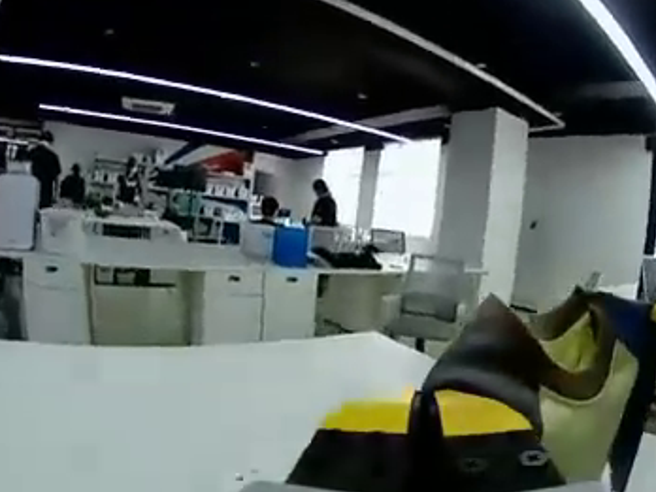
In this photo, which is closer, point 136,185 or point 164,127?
point 136,185

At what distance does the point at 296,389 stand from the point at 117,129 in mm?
6671

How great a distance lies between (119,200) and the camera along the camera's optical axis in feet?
17.513

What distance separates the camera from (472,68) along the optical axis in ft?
10.962

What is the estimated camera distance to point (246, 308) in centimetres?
250.9

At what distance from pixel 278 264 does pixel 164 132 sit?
4803 millimetres

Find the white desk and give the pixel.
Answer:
(25, 440)

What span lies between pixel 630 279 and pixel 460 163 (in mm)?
2625

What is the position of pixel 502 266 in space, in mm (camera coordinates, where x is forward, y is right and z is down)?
(4496, 2099, 269)

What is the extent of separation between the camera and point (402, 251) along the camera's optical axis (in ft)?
16.222

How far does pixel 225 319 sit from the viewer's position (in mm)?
2444

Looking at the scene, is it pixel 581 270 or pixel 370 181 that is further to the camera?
pixel 370 181

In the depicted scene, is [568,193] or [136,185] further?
[136,185]

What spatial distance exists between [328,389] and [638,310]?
755 mm

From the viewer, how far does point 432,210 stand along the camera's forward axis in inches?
214.41

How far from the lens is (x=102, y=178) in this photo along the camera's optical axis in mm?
5715

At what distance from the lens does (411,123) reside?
18.507 feet

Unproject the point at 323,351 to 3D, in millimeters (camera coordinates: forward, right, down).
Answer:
(1170, -22, 315)
